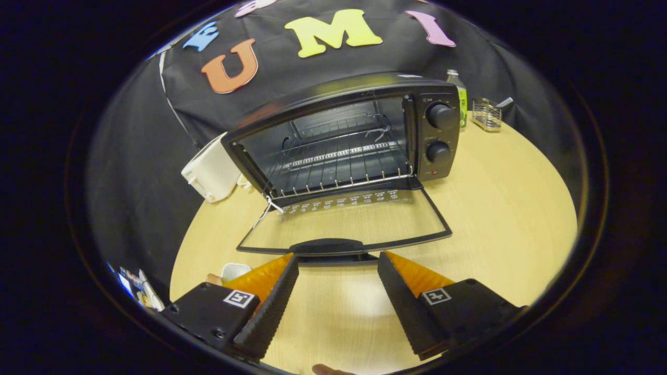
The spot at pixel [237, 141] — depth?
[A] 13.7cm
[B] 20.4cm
B

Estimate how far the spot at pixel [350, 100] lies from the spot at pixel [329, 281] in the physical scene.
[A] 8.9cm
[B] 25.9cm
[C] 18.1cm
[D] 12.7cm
B

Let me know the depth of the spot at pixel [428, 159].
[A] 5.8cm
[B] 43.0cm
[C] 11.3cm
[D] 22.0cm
D

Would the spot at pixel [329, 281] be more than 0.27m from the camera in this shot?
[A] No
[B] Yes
A

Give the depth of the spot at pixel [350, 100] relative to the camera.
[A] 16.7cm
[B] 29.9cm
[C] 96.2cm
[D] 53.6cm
A

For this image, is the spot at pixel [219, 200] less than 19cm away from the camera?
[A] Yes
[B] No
B

